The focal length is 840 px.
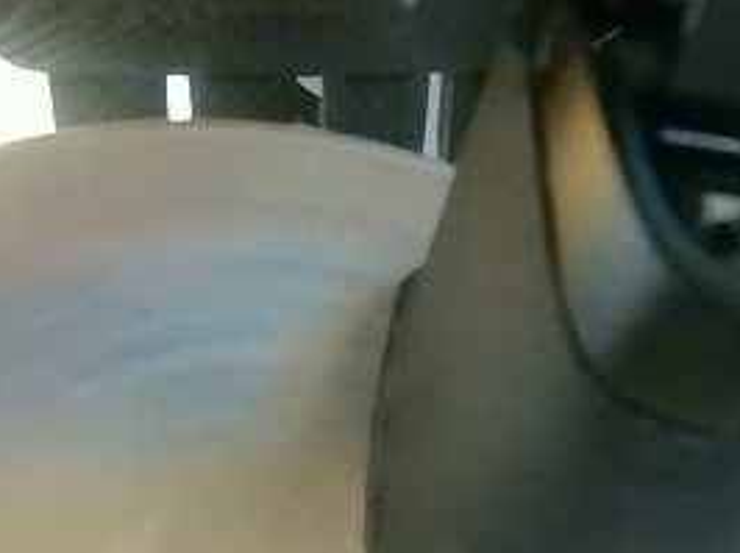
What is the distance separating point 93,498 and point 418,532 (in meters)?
0.043

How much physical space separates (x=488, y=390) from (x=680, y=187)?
21mm

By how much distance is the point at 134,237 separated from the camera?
3.61 inches

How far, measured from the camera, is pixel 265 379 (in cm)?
10.4

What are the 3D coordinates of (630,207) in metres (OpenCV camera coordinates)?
(0.016, -0.004, 0.053)

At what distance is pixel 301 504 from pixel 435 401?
4.2 cm

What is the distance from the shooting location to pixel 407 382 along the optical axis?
0.078 meters

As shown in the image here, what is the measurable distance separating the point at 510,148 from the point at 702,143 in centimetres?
1.2

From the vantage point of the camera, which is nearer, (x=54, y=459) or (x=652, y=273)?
(x=652, y=273)

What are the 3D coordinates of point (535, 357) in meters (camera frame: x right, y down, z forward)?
(0.012, 0.006, 0.060)

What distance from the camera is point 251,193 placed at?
9.2 cm

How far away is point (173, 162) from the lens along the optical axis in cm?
8.8

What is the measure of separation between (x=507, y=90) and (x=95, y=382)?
0.062m

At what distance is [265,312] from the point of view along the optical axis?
101 millimetres

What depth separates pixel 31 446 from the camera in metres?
0.097

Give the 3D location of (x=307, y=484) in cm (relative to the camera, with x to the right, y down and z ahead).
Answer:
(-0.8, 2.7, 10.8)

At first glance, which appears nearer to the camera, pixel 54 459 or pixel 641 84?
pixel 641 84

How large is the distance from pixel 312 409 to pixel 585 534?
0.046 meters

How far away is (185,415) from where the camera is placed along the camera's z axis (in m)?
0.103

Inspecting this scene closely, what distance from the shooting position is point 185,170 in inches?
3.51
